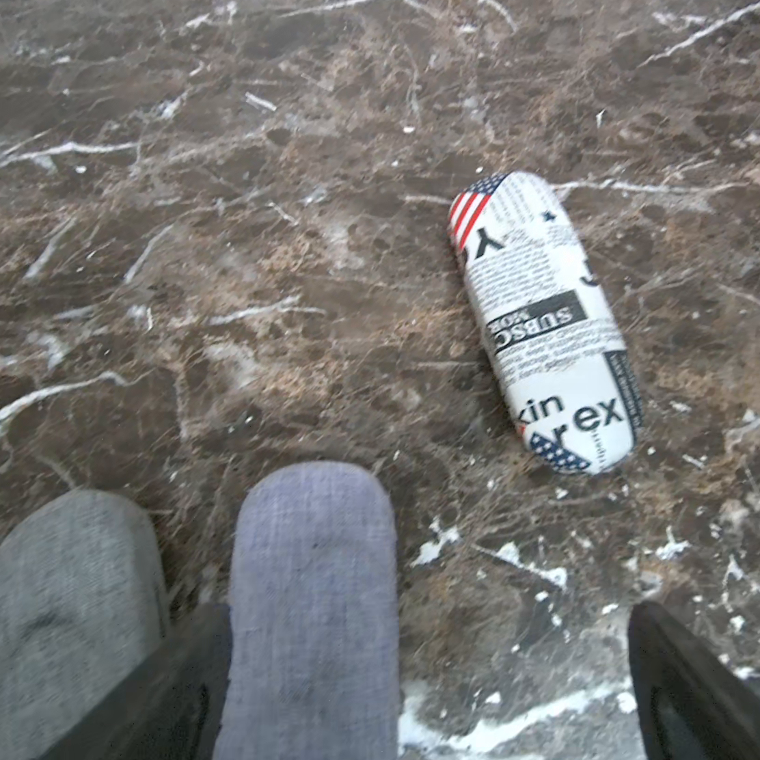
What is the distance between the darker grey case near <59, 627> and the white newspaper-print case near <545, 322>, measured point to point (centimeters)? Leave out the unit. 21.7
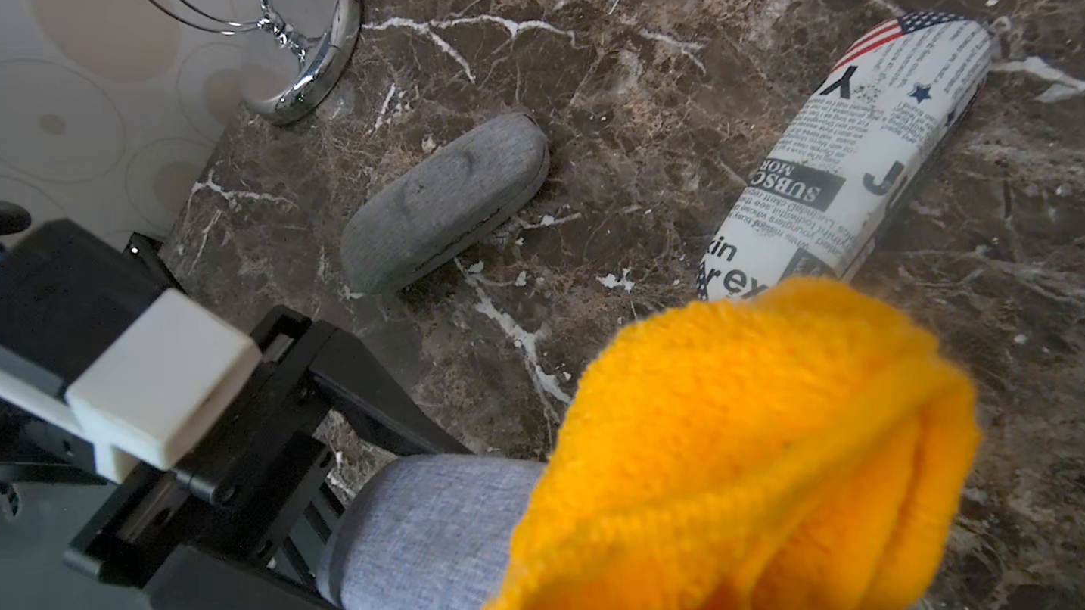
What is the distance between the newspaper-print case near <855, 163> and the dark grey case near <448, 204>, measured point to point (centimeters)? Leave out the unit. 23.0
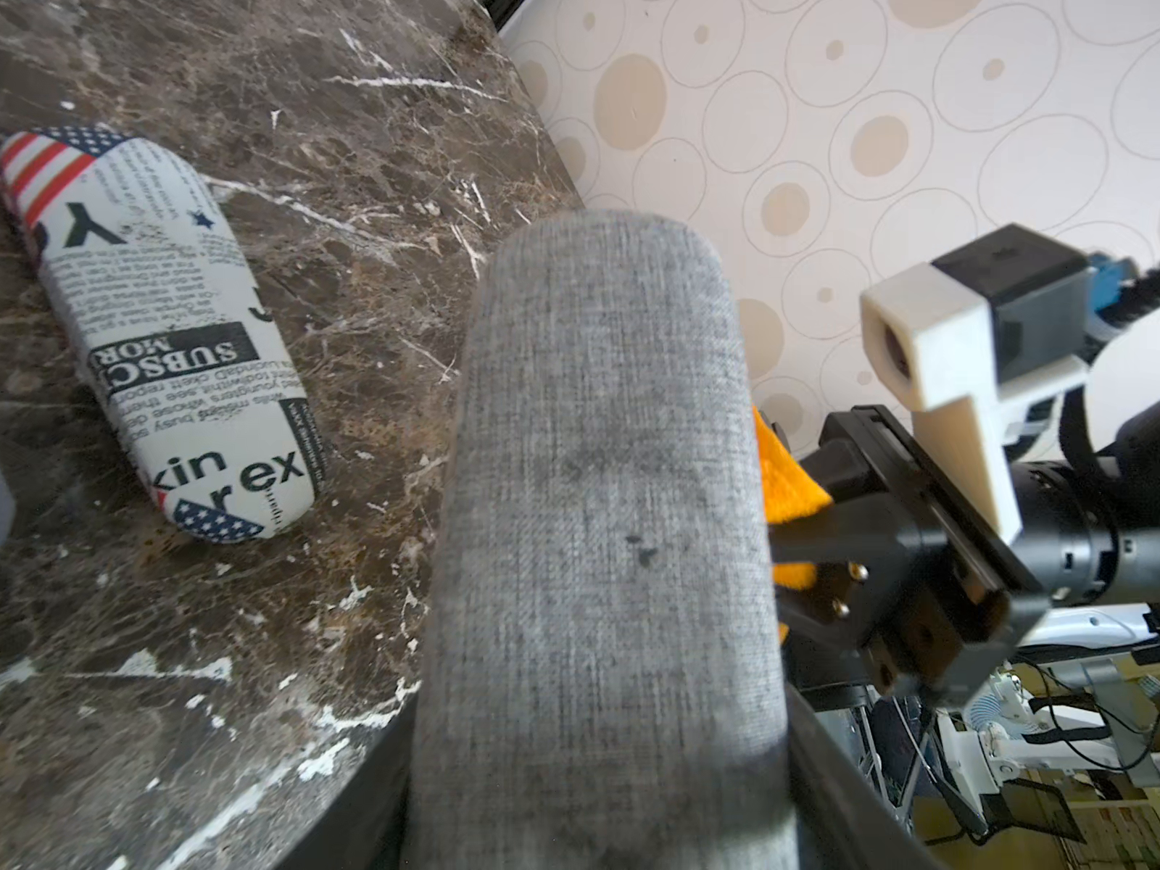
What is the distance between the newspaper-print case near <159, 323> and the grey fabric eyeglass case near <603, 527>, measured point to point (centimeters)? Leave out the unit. 19.0
